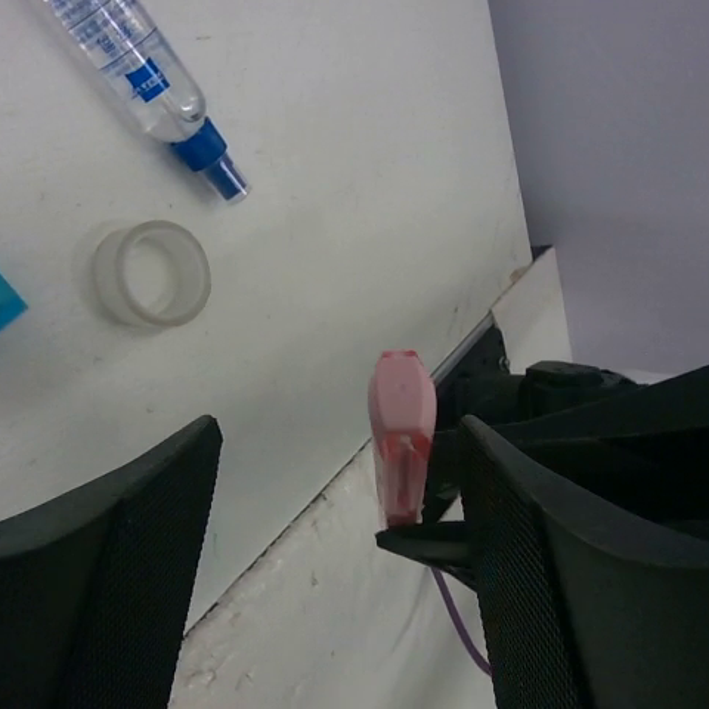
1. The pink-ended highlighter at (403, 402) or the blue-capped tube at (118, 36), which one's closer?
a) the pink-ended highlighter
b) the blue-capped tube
a)
